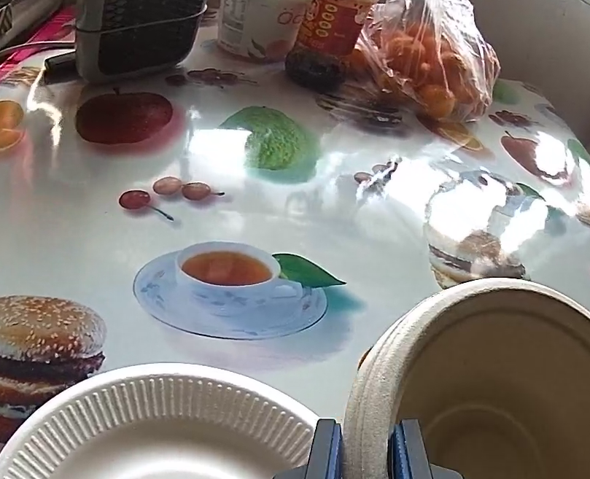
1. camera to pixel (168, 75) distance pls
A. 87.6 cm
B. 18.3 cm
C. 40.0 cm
C
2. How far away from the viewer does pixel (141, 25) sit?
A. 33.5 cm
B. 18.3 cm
A
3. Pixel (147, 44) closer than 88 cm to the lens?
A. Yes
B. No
A
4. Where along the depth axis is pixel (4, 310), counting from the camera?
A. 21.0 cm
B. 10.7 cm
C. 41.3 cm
A
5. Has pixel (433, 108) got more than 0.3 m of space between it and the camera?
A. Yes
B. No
A
